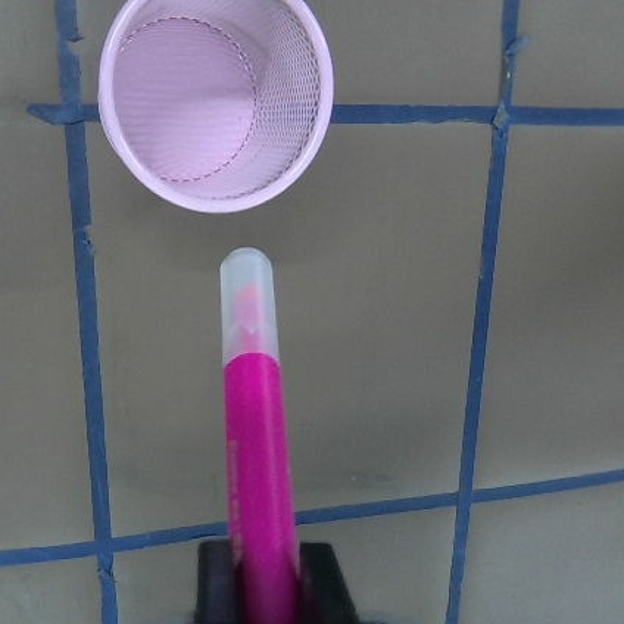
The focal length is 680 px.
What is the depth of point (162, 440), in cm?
40.1
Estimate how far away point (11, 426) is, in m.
0.38
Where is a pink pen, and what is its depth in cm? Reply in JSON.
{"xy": [262, 533], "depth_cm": 15.6}
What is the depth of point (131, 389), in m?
0.39
